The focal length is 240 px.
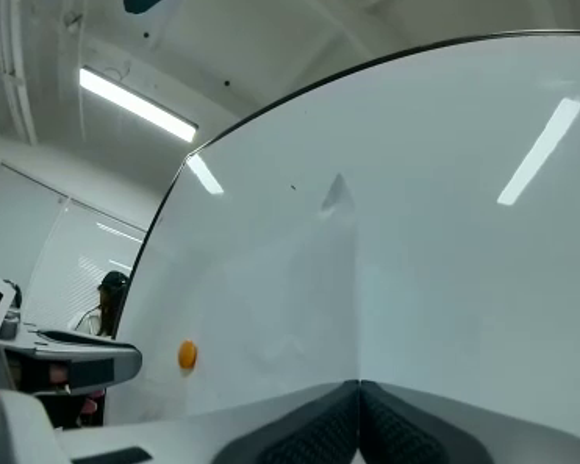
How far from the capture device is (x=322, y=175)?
0.244 metres

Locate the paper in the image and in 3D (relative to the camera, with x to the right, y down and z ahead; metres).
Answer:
(275, 305), at (-0.012, 0.056, 0.179)

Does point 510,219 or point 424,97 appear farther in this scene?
point 424,97

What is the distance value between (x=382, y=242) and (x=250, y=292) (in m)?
0.120

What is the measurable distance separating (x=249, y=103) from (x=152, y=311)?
3061 mm

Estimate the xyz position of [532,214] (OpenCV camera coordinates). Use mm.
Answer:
(146, -17, 98)

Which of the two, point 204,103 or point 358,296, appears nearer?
point 358,296

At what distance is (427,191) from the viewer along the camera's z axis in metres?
0.157

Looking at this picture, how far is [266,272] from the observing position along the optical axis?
0.206 meters

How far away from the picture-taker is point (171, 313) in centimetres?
29.9

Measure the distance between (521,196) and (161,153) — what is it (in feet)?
12.738

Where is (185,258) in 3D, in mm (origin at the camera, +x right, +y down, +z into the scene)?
(-153, 35, 346)

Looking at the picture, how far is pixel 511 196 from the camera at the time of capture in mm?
112

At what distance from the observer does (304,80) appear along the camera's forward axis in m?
2.487

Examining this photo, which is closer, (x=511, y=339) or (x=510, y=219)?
(x=511, y=339)

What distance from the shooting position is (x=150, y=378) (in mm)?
266

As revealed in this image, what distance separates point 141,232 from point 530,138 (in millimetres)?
3489

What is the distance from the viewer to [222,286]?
0.251 metres
